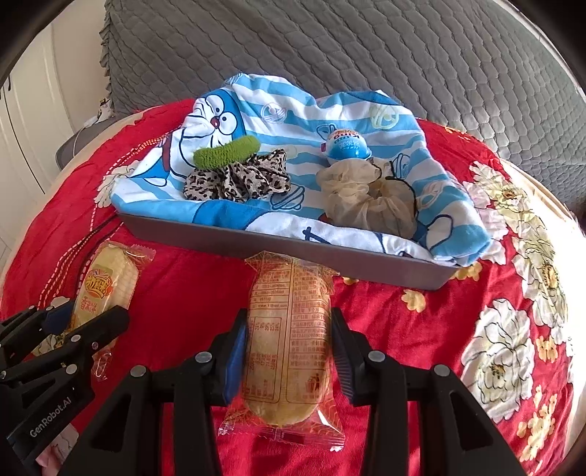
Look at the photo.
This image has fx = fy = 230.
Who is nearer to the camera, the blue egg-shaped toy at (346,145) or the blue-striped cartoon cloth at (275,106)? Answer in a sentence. Of the blue egg-shaped toy at (346,145) and the blue-striped cartoon cloth at (275,106), the shallower in depth is the blue egg-shaped toy.
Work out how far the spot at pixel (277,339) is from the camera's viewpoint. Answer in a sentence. Relative to the camera, the spot at pixel (277,339) sits at a depth of 0.094 metres.
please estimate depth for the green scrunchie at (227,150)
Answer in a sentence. In this image, the depth of the green scrunchie at (227,150) is roughly 0.185 metres.
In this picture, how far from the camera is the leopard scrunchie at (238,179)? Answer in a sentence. Relative to the camera, the leopard scrunchie at (238,179) sits at a depth of 0.192 metres.
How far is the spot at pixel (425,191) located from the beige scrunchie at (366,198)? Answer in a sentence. Measured in 3D, the distance from the spot at pixel (425,191) to the beige scrunchie at (366,198) is 0.062 metres.
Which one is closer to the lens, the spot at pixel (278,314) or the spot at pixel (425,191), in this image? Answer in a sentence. In the depth comparison of the spot at pixel (278,314) and the spot at pixel (425,191), the closer one is the spot at pixel (278,314).
